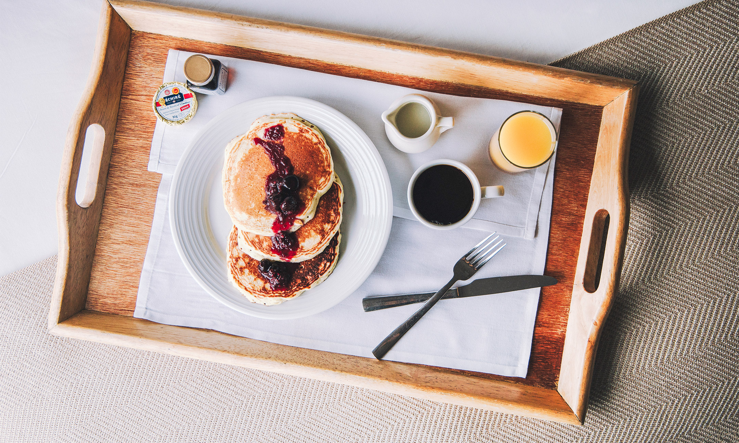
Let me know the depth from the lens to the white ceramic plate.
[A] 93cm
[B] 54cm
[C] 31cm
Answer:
B
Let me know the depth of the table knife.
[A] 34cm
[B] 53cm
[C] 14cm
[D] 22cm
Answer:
B
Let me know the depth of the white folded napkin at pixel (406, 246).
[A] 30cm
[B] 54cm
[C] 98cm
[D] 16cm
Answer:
B
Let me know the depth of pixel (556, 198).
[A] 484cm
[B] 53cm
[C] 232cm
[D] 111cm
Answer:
B
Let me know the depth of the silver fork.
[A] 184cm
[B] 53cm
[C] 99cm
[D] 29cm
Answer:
B
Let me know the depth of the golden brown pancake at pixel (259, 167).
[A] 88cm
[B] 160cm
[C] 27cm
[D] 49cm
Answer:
D
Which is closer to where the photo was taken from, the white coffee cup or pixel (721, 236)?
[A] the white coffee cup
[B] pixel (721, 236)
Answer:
A
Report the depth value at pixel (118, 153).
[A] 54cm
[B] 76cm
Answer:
A
